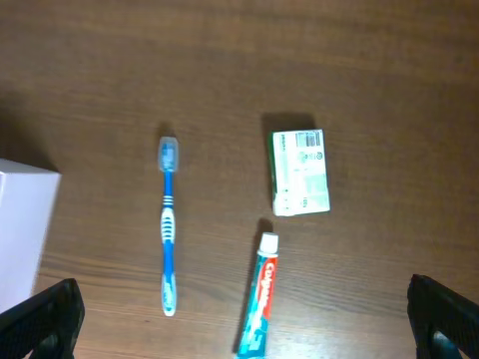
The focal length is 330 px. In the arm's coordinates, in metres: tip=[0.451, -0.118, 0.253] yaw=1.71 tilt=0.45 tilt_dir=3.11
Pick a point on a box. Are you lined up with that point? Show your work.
Box: at (295, 146)
Going straight down, the gripper lands at: (218, 212)
Gap right in the image ≈ 0.078 m
Gap up in the image ≈ 0.072 m
Image right, in the arm's axes = (cos(yaw), sin(yaw)) = (cos(1.71), sin(1.71)) = (-0.139, 0.990)
Image up, in the arm's axes = (-sin(yaw), cos(yaw)) = (-0.990, -0.139)
Move = gap right × image right + gap up × image up = 0.078 × (-0.139, 0.990) + 0.072 × (-0.990, -0.139) = (-0.082, 0.067) m
Target = tip + move = (0.451, -0.118) + (-0.082, 0.067) = (0.369, -0.051) m
Length of the move = √((-0.082)² + 0.067²) = 0.106 m
Lined up (within 0.02 m)? 0.106 ≥ 0.02, so no
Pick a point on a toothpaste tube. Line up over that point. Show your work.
Toothpaste tube: at (255, 320)
Going straight down, the gripper lands at: (218, 212)
Gap right in the image ≈ 0.040 m
Gap up in the image ≈ -0.112 m
Image right, in the arm's axes = (cos(yaw), sin(yaw)) = (cos(1.71), sin(1.71)) = (-0.139, 0.990)
Image up, in the arm's axes = (-sin(yaw), cos(yaw)) = (-0.990, -0.139)
Move = gap right × image right + gap up × image up = 0.040 × (-0.139, 0.990) + (-0.112) × (-0.990, -0.139) = (0.105, 0.055) m
Target = tip + move = (0.451, -0.118) + (0.105, 0.055) = (0.556, -0.063) m
Length of the move = √(0.105² + 0.055²) = 0.119 m
Lined up before moving (within 0.02 m)? 0.119 ≥ 0.02, so no
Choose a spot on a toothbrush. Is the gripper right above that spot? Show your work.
Toothbrush: at (170, 154)
Going straight down, the gripper lands at: (218, 212)
Gap right in the image ≈ -0.050 m
Gap up in the image ≈ 0.063 m
Image right, in the arm's axes = (cos(yaw), sin(yaw)) = (cos(1.71), sin(1.71)) = (-0.139, 0.990)
Image up, in the arm's axes = (-sin(yaw), cos(yaw)) = (-0.990, -0.139)
Move = gap right × image right + gap up × image up = -0.050 × (-0.139, 0.990) + 0.063 × (-0.990, -0.139) = (-0.055, -0.058) m
Target = tip + move = (0.451, -0.118) + (-0.055, -0.058) = (0.396, -0.176) m
Length of the move = √((-0.055)² + (-0.058)²) = 0.080 m
Lined up (within 0.02 m)? 0.080 ≥ 0.02, so no
